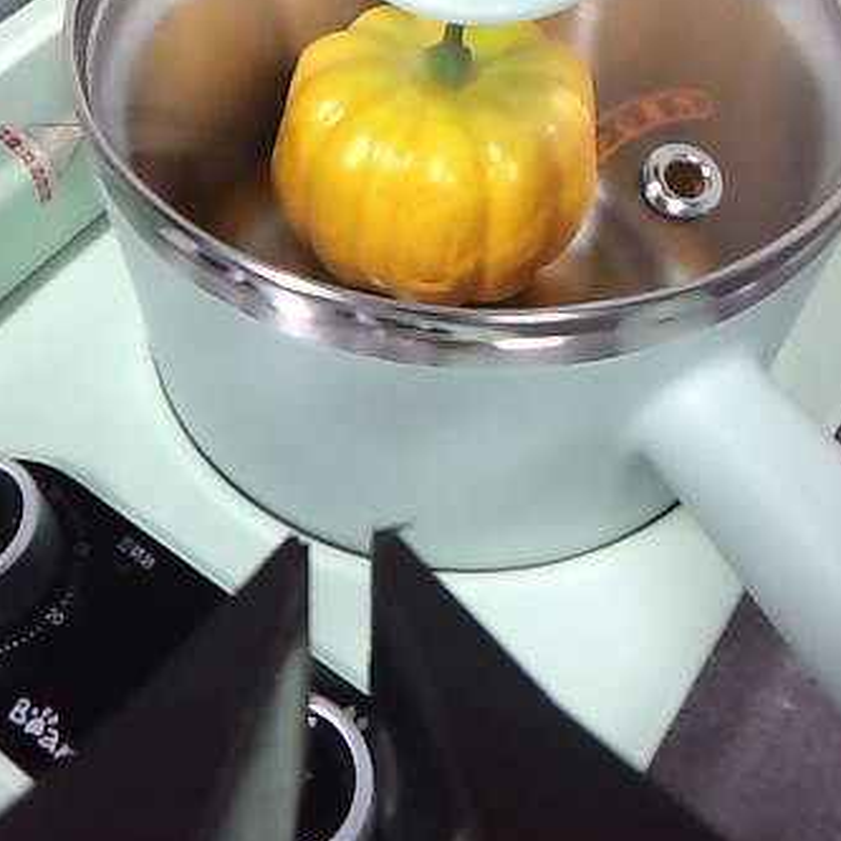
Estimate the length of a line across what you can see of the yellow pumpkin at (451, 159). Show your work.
Real size ≈ 7.6 cm
Opposite edges: (278, 138), (594, 177)
Size in the image = √((594 - 278)² + (177 - 138)²) = 318 px
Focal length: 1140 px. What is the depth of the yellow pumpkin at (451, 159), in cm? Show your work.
Depth = focal length · real size / size in the image = 1140 · 7.6 / 318 = 27.2 cm
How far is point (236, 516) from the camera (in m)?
0.257
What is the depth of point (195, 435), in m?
0.263
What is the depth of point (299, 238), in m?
0.284
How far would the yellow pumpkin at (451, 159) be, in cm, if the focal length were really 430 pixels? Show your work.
Depth = focal length · real size / size in the image = 430 · 7.6 / 318 = 10.3 cm
